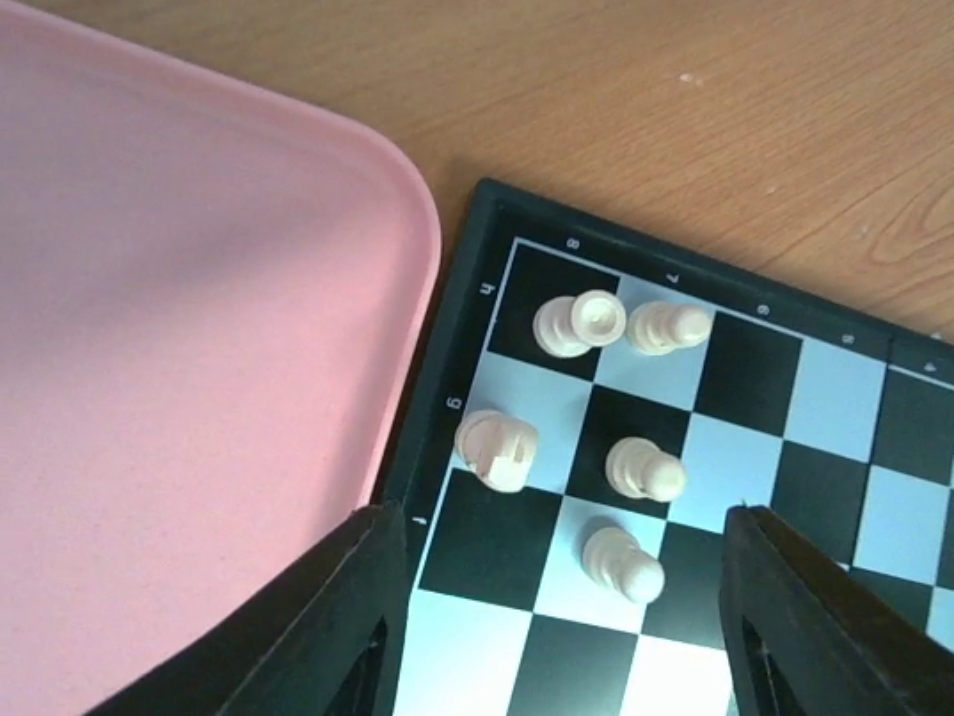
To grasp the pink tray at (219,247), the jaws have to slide left.
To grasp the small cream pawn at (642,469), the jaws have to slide right.
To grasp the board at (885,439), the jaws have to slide right.
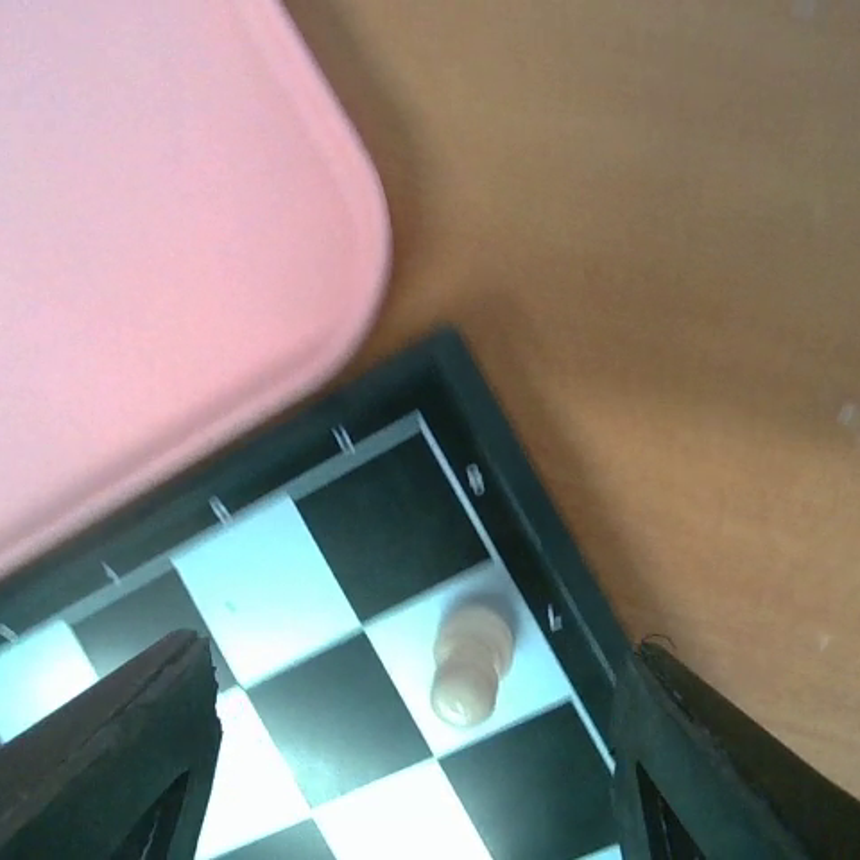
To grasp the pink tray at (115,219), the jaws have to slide left.
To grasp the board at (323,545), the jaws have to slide left.
